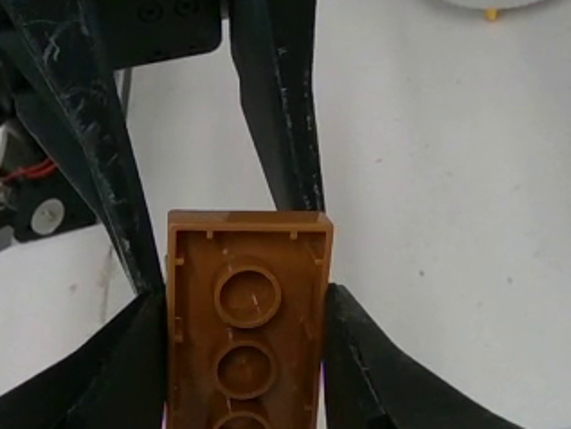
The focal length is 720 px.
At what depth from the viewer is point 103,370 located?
98 millimetres

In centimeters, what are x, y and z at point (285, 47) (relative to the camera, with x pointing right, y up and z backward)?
(0.0, 3.6, -15.3)

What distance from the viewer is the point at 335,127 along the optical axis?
0.481m

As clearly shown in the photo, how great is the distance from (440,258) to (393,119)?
0.107m

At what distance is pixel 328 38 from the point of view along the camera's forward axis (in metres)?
0.522

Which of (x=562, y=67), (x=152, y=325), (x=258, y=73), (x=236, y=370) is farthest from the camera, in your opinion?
(x=562, y=67)

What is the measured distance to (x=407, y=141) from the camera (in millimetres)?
453

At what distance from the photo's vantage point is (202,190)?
500 mm

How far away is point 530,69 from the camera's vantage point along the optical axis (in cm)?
44.4

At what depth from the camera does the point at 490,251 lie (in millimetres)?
398

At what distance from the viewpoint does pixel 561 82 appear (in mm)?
432

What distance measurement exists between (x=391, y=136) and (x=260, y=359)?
0.333 meters

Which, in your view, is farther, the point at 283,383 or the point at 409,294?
the point at 409,294

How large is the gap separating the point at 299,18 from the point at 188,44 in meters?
0.059

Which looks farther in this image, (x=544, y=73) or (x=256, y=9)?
(x=544, y=73)

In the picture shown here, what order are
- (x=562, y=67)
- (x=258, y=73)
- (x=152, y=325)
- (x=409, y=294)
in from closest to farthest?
(x=152, y=325), (x=258, y=73), (x=409, y=294), (x=562, y=67)

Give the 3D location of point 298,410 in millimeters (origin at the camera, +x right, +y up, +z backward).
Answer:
(3, -41, -151)

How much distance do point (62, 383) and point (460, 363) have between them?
1.020 ft

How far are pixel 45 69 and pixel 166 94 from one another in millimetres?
428

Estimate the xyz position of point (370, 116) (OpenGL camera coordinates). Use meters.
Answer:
(0.056, 0.065, -0.474)

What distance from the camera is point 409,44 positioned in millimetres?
491

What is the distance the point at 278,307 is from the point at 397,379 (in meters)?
0.047

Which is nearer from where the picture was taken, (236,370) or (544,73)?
(236,370)
